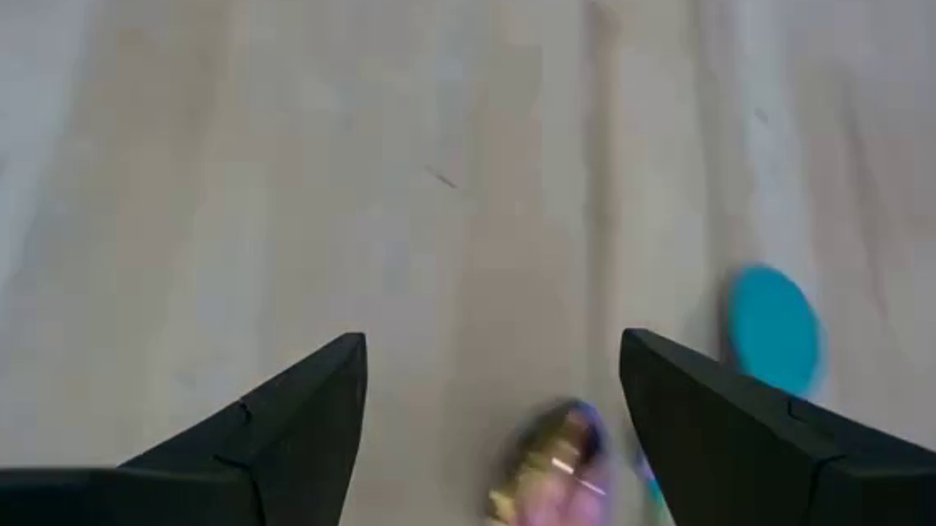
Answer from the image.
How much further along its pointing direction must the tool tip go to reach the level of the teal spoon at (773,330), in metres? About 0.077 m along the axis.
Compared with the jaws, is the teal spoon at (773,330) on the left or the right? right
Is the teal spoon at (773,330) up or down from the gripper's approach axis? Move down.
